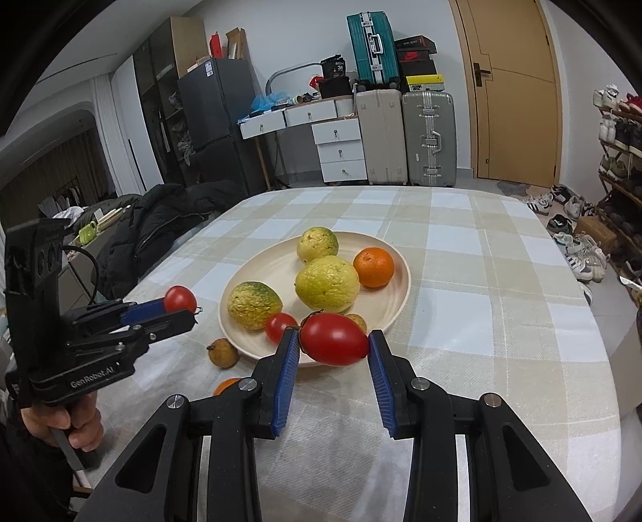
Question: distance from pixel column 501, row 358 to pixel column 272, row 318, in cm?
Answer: Roughly 20.0 centimetres.

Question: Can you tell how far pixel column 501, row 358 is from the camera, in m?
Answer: 0.162 metres from the camera.

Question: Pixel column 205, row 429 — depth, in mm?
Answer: Its depth is about 61 millimetres.

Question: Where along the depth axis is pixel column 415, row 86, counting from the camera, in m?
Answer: 1.204 metres.

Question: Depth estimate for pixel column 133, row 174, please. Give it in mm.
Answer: Maybe 2289 millimetres.

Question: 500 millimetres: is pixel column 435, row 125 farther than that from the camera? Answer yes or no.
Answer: yes

